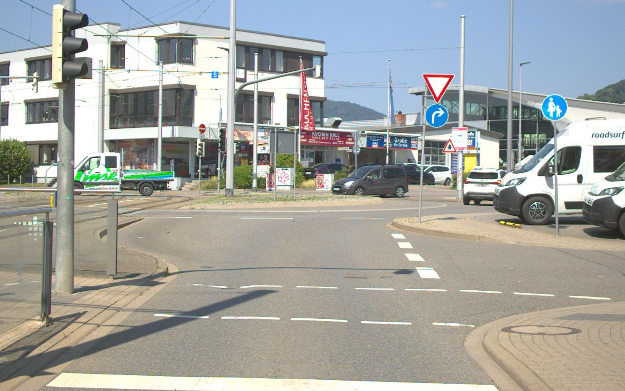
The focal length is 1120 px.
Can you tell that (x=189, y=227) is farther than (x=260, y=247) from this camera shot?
Yes

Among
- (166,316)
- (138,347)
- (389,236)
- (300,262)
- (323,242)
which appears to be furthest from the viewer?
(389,236)

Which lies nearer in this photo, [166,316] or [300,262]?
[166,316]

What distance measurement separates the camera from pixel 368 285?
49.0 feet

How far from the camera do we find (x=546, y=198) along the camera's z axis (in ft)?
91.2

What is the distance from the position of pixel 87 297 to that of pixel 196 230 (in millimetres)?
13561

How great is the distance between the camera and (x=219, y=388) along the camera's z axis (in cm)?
782

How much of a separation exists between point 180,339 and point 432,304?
13.0 ft

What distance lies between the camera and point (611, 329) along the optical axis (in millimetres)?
11112

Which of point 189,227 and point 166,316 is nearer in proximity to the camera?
point 166,316

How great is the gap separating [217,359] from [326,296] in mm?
4548

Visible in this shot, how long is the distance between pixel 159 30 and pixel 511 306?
68074mm

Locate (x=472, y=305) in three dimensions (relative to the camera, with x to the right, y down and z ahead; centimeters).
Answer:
(189, 132, 1303)

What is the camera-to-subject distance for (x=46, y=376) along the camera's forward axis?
8.05 m

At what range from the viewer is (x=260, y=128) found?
7745 cm

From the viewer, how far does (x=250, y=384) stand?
7.98 metres

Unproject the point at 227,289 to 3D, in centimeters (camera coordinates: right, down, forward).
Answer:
(-104, 123, 1406)

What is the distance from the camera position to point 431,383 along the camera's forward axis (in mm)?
8186

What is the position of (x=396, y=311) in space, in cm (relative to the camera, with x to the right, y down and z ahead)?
(95, 132, 1236)

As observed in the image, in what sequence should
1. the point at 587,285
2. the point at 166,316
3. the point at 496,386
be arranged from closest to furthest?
the point at 496,386 < the point at 166,316 < the point at 587,285

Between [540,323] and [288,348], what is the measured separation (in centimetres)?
320

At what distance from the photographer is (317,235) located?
25.2 metres

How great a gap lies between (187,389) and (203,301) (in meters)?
4.76
